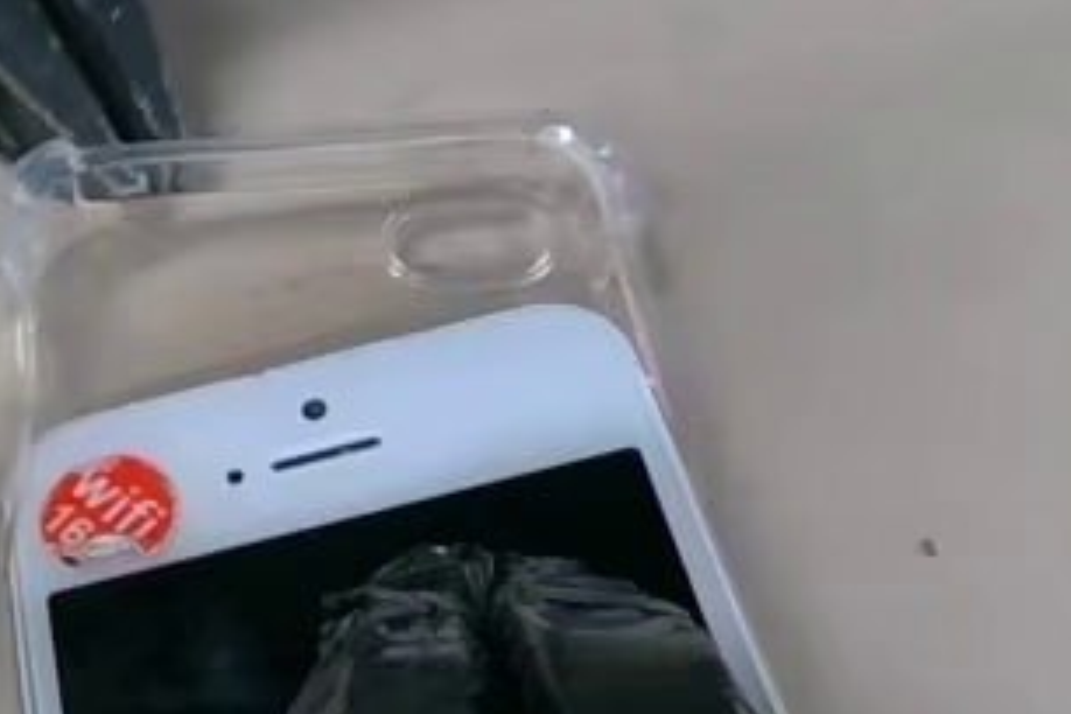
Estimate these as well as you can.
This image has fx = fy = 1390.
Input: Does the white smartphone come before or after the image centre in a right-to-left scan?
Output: after
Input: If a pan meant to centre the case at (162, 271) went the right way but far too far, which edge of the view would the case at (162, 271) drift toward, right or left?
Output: right
